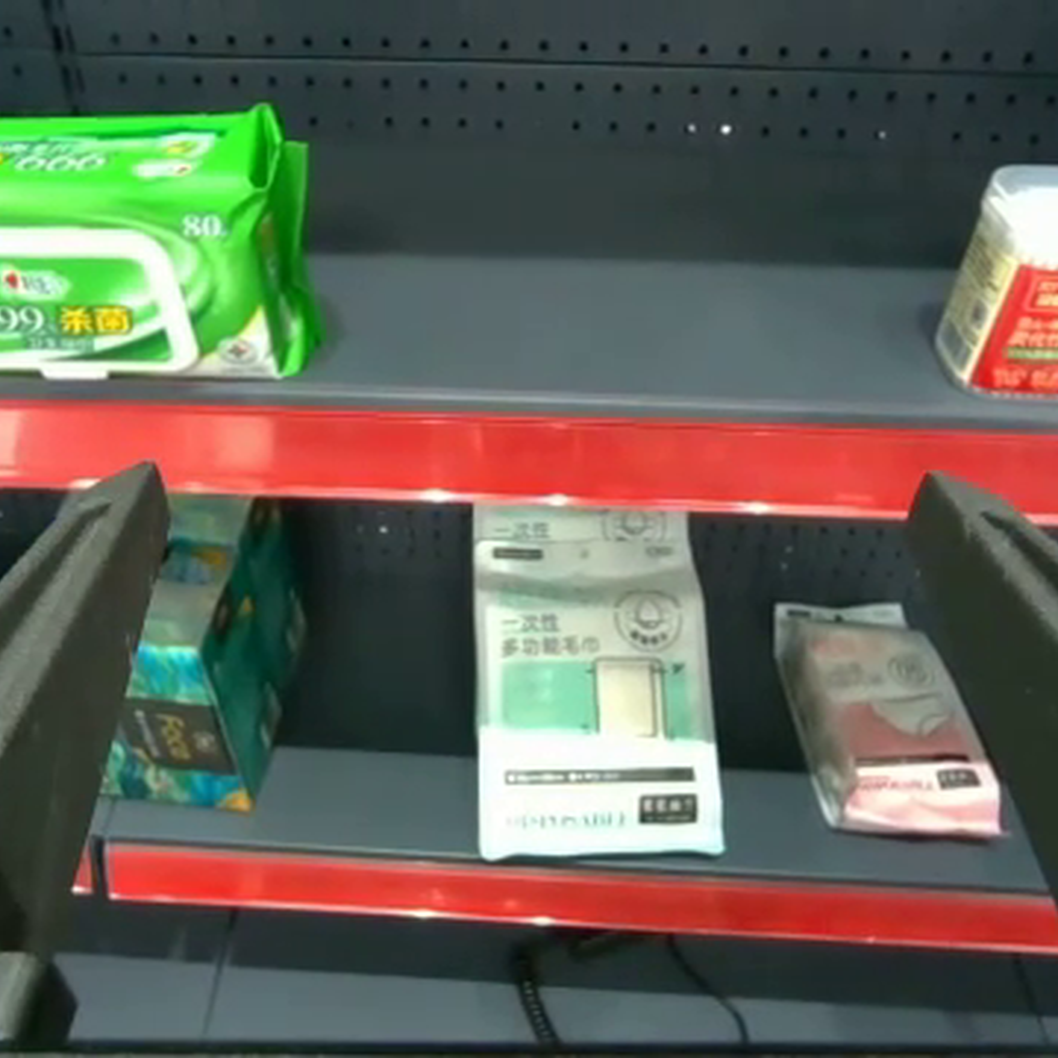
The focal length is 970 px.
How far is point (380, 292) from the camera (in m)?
0.495
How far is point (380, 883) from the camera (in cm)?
69.6
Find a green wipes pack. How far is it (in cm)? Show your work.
Location: (72, 248)
Opposite edges: (40, 119), (47, 374)
Apparent size = √((47 - 40)² + (374 - 119)²) = 255 px
True size ≈ 10.4 cm
Depth = focal length · true size / apparent size = 970 · 10.4 / 255 = 39.6 cm
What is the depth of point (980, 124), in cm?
60.8
